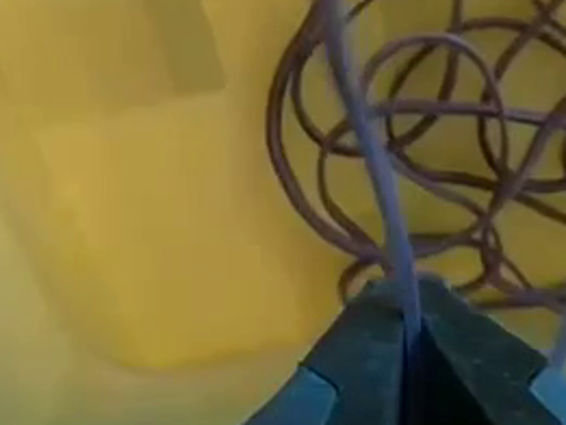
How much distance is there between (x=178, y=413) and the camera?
0.604ft

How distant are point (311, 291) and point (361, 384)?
106 millimetres

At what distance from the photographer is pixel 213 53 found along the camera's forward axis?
145mm

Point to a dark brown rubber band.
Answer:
(363, 139)

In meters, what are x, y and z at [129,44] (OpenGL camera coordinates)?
(-0.031, 0.034, -0.145)

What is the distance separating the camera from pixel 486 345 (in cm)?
7.9

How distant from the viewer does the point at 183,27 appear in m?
0.143

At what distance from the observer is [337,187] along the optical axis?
0.160m

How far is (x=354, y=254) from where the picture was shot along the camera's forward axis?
16.7 centimetres

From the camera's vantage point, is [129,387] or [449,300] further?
[129,387]

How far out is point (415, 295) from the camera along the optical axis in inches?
3.74

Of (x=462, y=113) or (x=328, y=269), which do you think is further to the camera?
(x=328, y=269)

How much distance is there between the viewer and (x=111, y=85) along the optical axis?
0.491ft

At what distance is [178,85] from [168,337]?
68 millimetres

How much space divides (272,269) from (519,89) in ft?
0.235

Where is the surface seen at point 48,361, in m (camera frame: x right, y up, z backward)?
(-0.055, -0.035, -0.175)

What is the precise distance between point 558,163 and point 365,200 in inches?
1.74
